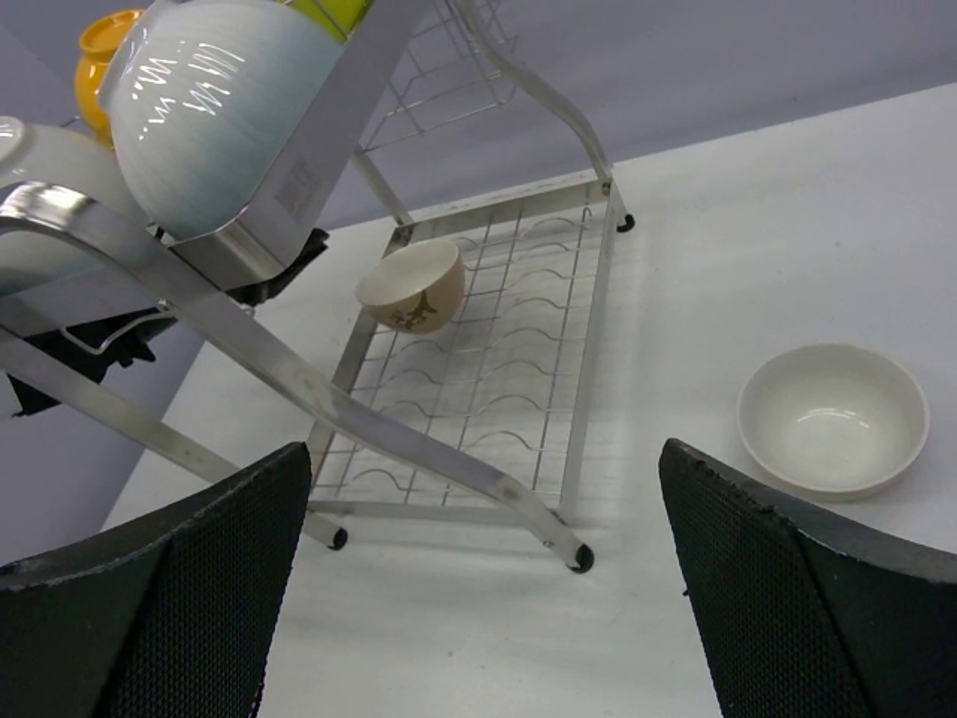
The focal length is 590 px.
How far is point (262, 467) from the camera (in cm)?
12.0
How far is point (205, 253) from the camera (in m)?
0.242
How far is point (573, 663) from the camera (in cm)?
43.3
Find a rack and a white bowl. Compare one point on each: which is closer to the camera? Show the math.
Rack: at (181, 277), depth ≈ 24.6 cm
White bowl: at (832, 415), depth ≈ 44.5 cm
Comparison: 24.6 < 44.5
Closer: rack
